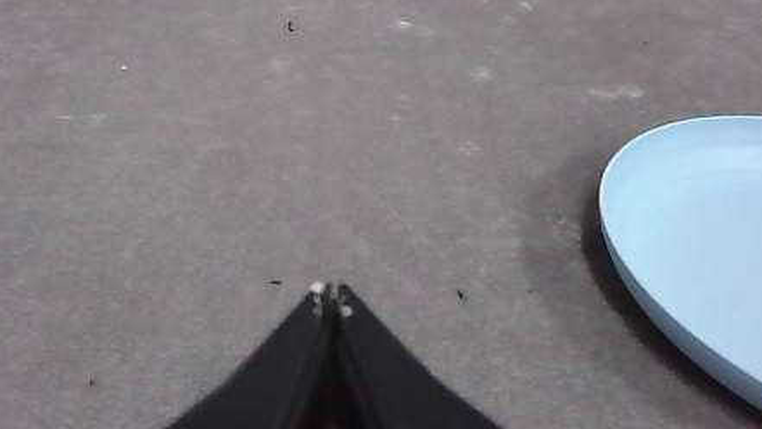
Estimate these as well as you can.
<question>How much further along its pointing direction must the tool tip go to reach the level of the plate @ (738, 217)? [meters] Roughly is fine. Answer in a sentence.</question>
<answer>The approach-axis offset between the TCP and the plate @ (738, 217) is 0.21 meters.</answer>
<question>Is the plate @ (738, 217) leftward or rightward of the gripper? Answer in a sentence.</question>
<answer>Compared with the jaws, the plate @ (738, 217) is off to the right.</answer>
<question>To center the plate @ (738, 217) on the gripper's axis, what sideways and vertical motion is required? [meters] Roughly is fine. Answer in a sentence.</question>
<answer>The in-plane displacement from the gripper axis to the plate @ (738, 217) amounts to 0.18 meters to the right and 0.08 meters down.</answer>
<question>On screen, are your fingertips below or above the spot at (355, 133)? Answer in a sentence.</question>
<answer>The fingertips appear below the spot at (355, 133) in the picture.</answer>
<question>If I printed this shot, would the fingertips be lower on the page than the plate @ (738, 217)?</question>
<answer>Yes.</answer>
